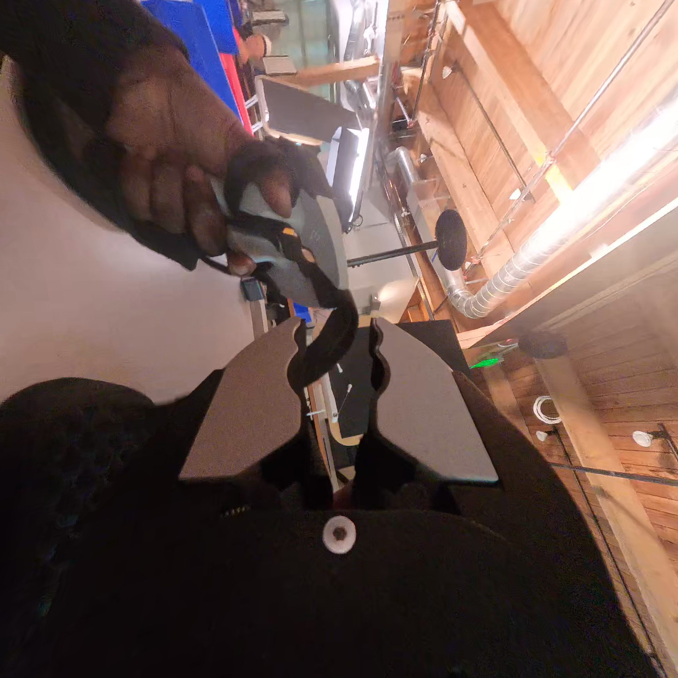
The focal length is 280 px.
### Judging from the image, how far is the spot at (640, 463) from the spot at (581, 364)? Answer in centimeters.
98.1 cm.

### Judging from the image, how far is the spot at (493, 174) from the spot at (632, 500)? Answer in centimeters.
384.4 cm.

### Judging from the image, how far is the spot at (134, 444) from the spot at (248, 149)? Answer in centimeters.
21.7 cm.

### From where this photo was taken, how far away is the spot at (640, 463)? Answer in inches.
102.4 in.

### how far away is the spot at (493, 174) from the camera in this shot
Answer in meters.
3.664 m.

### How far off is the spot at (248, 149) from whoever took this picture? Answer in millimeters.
157 mm.

